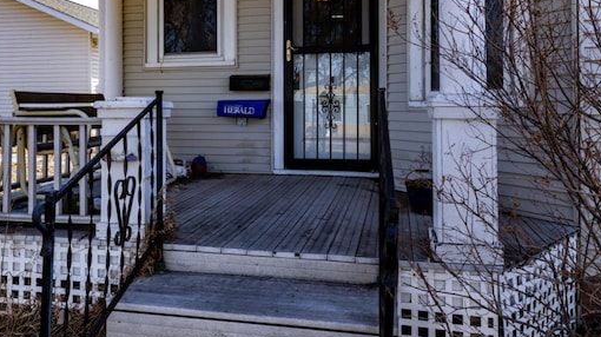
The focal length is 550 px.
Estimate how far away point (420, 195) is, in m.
3.684
